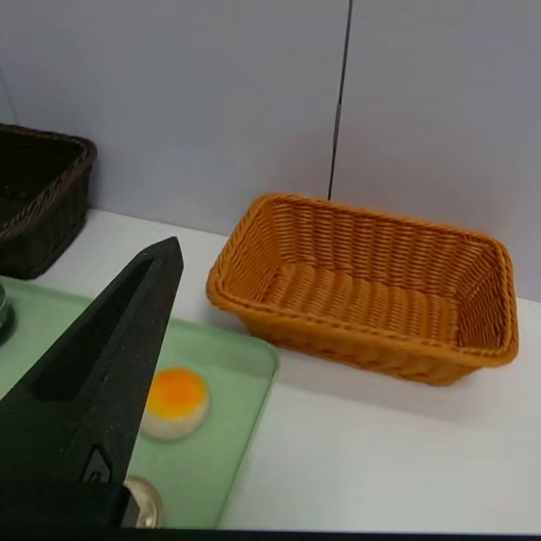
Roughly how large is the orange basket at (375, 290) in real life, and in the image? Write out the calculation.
Physical span ≈ 28.8 cm
Opposite edges: (218, 259), (517, 321)
Span in the image = √((517 - 218)² + (321 - 259)²) = 305 px
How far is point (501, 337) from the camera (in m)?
0.441
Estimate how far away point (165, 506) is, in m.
0.382
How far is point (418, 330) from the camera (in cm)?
53.7
